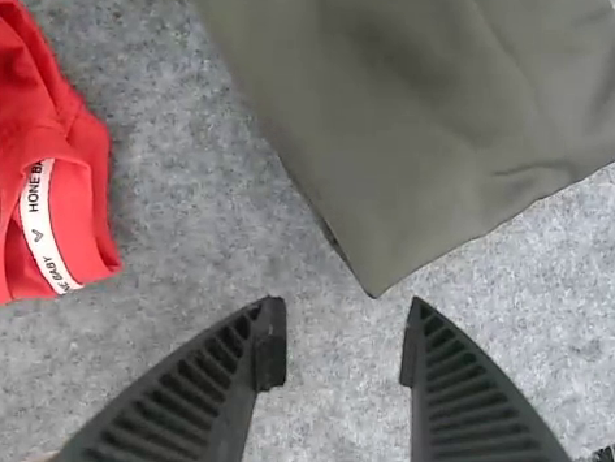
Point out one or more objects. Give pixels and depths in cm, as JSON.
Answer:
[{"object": "dark green shirt", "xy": [419, 78], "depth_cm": 23.7}]

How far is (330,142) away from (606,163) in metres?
0.124

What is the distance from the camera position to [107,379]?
0.258 metres

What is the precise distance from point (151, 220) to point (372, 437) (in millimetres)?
144

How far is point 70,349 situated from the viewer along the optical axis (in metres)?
0.255

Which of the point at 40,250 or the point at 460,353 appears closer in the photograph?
the point at 460,353

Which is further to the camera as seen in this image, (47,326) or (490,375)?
(47,326)

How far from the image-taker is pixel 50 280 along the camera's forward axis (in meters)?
0.232

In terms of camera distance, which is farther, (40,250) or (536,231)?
(536,231)

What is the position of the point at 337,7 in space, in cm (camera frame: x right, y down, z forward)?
(1.2, -8.8, 22.9)

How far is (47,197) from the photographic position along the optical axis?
0.718 ft

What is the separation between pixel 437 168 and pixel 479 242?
0.155 ft

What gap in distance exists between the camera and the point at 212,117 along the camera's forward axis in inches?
9.84

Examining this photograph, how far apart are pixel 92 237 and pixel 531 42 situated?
0.634ft

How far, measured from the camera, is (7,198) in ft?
0.711

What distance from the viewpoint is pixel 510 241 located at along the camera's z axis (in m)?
0.277

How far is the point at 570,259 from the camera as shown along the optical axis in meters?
0.282

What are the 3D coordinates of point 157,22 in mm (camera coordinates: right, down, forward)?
(-61, -86, 243)
